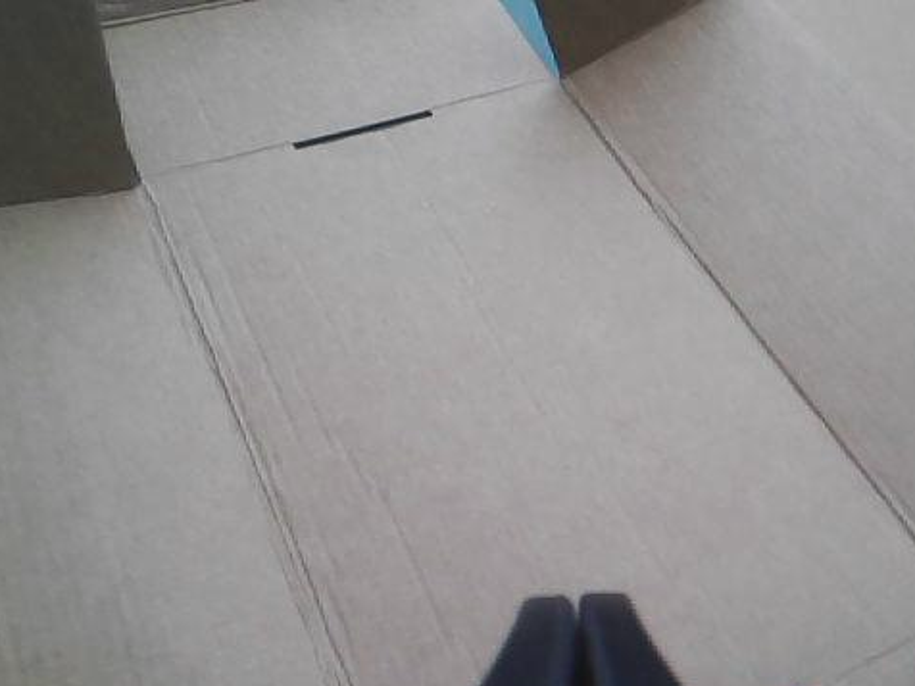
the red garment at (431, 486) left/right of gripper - not in this picture
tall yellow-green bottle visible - no
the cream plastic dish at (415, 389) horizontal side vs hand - not in this picture
